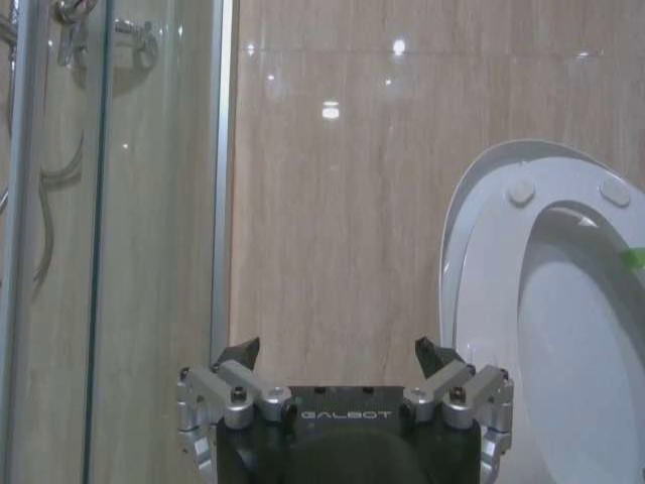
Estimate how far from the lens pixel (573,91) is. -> Approx. 0.714 m
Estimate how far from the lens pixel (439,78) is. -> Approx. 0.736 m
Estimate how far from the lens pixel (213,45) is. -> Approx. 0.752 m
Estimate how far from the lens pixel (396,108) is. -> Approx. 0.735 m
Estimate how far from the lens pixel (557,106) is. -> Approx. 0.712 m
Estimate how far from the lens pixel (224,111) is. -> Approx. 0.743 m
